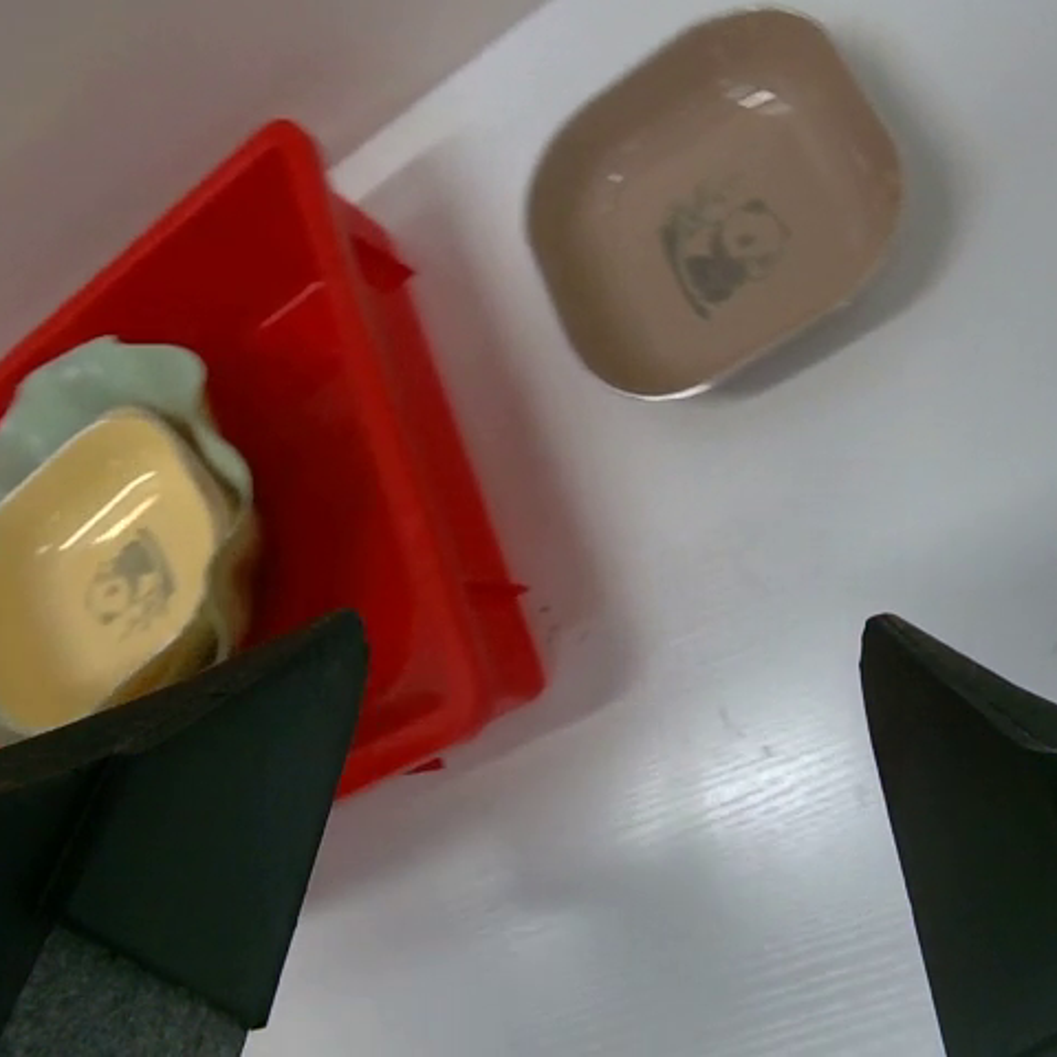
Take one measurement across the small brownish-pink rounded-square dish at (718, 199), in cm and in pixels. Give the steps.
True size ≈ 14.3 cm
Edges: (553, 300), (869, 103)
Apparent size = sqrt((869 - 553)^2 + (300 - 103)^2) = 372 px
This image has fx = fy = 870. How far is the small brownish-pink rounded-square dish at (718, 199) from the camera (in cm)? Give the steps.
Depth = focal length * true size / apparent size = 870 * 14.3 / 372 = 33.4 cm
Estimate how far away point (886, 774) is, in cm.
13.4
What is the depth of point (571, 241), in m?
0.376
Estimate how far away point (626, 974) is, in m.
0.331
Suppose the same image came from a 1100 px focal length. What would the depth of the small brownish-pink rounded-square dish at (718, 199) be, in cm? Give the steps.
Depth = focal length * true size / apparent size = 1100 * 14.3 / 372 = 42.3 cm
